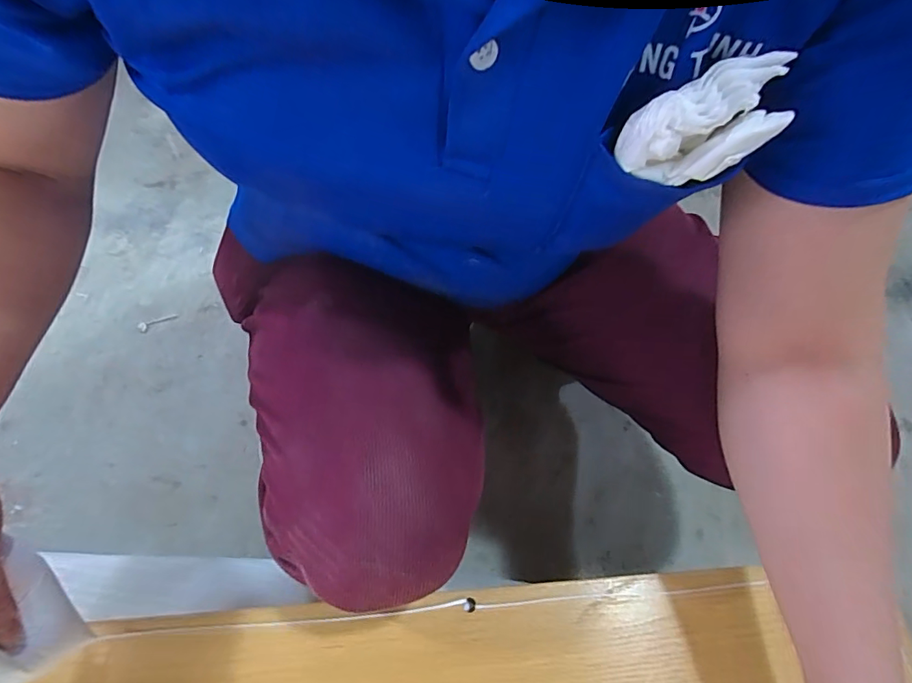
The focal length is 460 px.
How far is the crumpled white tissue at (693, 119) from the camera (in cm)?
17.8
